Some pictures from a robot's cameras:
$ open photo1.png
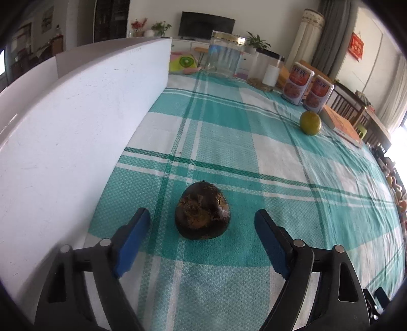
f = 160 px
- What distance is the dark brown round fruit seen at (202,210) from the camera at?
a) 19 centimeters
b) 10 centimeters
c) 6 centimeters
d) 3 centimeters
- b
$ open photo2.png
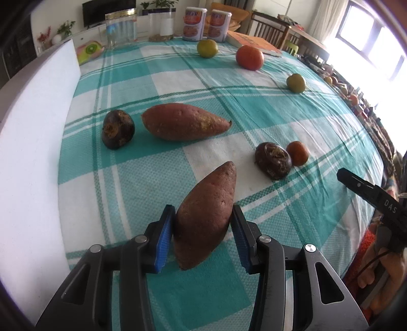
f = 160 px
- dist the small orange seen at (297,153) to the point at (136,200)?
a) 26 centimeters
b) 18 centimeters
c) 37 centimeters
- b
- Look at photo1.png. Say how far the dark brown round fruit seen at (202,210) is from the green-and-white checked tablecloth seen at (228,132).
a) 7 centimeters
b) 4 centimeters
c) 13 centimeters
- c
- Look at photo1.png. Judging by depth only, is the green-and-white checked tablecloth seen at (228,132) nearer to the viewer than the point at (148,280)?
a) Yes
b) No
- b
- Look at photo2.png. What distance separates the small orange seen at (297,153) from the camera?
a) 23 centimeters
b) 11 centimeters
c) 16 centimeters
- c
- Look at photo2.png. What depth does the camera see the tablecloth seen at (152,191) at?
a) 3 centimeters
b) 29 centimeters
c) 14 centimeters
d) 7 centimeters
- c
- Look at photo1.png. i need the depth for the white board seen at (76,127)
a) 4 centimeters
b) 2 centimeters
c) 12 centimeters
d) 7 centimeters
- d
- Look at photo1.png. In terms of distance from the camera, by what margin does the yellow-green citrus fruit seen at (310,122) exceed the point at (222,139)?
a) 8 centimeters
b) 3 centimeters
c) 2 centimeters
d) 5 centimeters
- d
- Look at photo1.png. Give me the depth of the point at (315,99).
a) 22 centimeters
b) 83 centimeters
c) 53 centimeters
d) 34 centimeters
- d
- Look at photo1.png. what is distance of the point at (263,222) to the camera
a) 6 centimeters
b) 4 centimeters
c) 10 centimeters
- c
